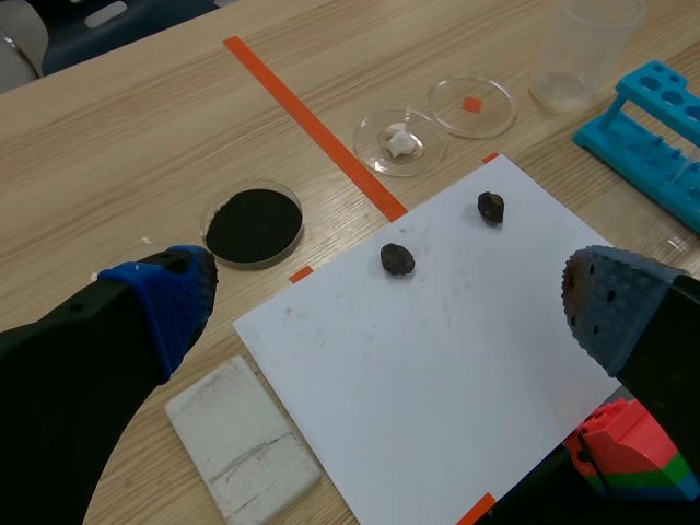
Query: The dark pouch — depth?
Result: I don't see the dark pouch anywhere in the frame.
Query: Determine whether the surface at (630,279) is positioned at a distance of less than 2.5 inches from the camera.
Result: No
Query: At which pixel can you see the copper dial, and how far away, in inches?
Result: This photo doesn't show any copper dial.
